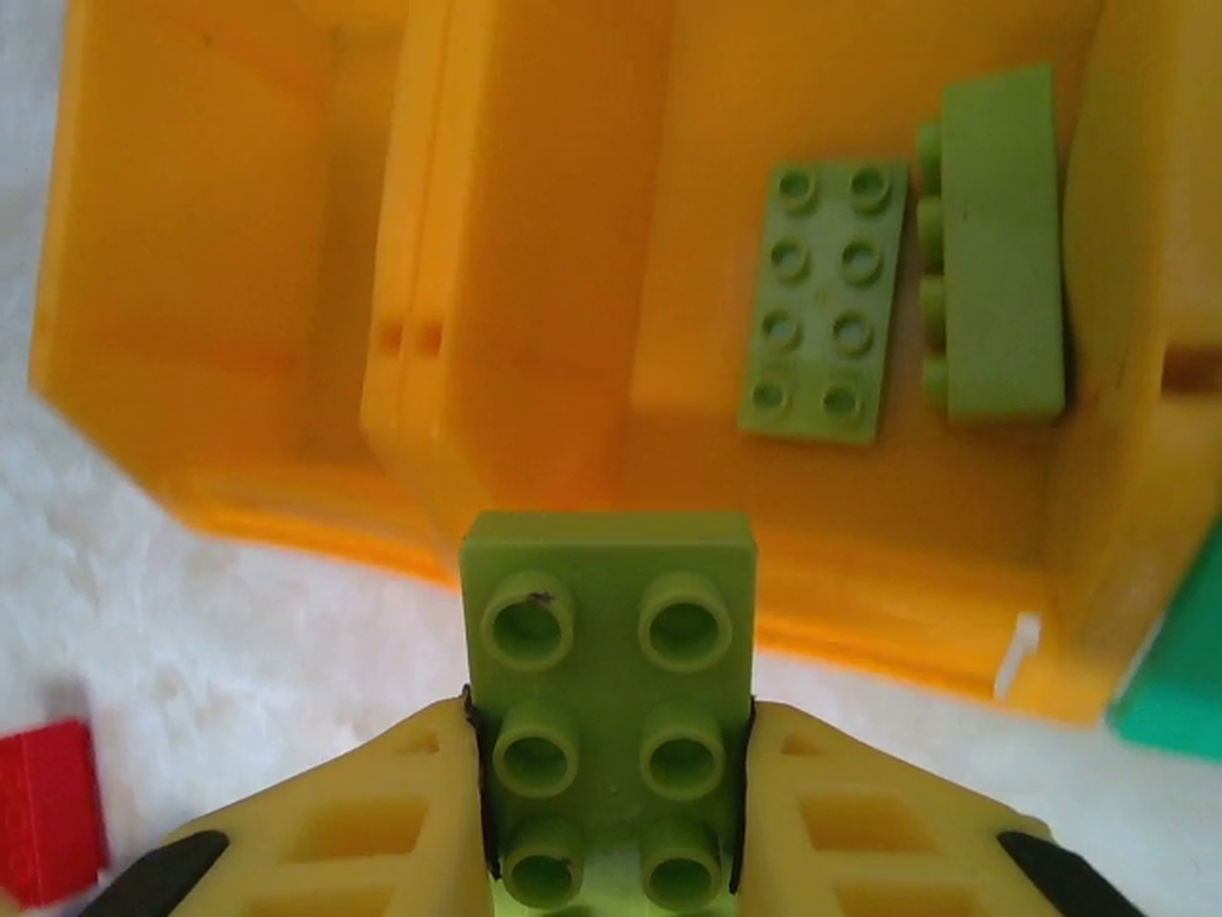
Edge to edge, the light green lego @ x=833, y=224 spans three centimetres.
The depth of the light green lego @ x=833, y=224 is seventeen centimetres.
The camera sees the red lego brick at a depth of twenty-eight centimetres.
The true length of the light green lego @ x=833, y=224, not its pixel size, is six centimetres.
